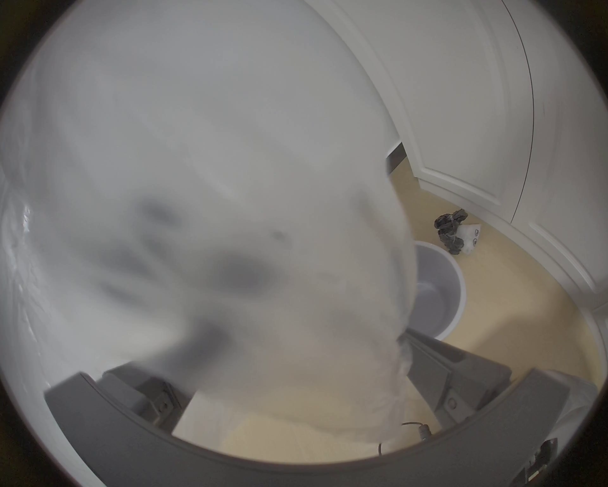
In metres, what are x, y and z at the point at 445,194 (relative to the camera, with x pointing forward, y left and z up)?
(0.480, -0.530, 0.184)

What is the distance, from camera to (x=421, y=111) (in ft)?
0.924

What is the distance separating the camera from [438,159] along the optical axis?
37.6cm

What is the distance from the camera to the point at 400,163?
0.737 meters

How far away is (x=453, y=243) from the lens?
0.377m

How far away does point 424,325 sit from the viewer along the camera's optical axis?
0.391m

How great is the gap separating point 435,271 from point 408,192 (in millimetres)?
444

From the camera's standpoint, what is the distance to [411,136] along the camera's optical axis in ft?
1.281

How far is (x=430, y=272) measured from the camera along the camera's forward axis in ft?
1.210

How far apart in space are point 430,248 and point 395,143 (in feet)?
2.171

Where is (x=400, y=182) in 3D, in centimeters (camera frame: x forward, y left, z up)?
(69.1, -46.2, 29.4)

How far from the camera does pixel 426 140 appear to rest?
355 mm

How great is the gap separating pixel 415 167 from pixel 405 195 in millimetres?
159

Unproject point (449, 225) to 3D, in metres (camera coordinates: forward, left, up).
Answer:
(0.362, -0.404, 0.050)

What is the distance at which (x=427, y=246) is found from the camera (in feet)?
0.967
